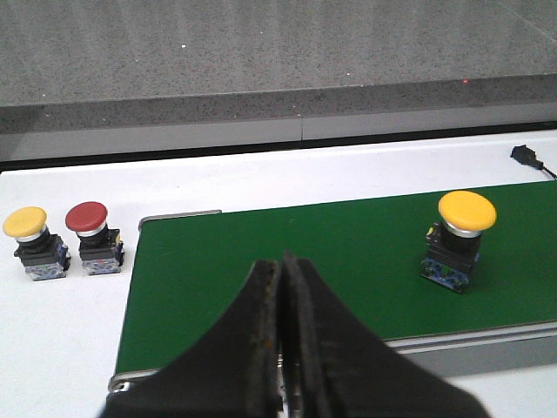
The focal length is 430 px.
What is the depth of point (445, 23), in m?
0.69
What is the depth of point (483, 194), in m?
0.42
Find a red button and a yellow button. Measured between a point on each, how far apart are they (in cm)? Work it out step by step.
Red button: pixel (85, 217), depth ~ 41.0 cm
Yellow button: pixel (463, 208), depth ~ 32.4 cm
Gap in the image plane ~ 32.4 cm
Depth gap = 41.0 - 32.4 = 8.6 cm
Total distance = sqrt(gap in the image plane**2 + depth gap**2) = sqrt(32.4**2 + 8.6**2) = 33.5 cm
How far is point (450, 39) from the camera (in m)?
0.64
